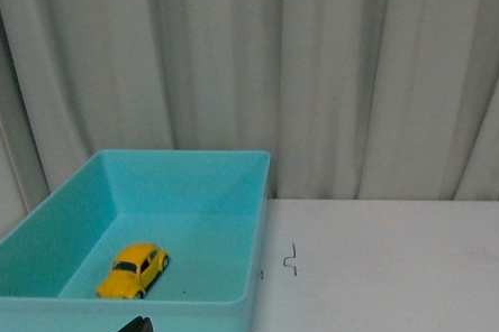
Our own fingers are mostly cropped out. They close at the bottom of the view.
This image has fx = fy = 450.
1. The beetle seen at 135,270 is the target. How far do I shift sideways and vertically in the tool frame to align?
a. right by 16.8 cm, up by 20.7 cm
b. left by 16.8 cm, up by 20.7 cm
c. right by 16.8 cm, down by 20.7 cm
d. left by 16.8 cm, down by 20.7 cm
d
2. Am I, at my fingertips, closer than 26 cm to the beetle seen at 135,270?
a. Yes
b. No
b
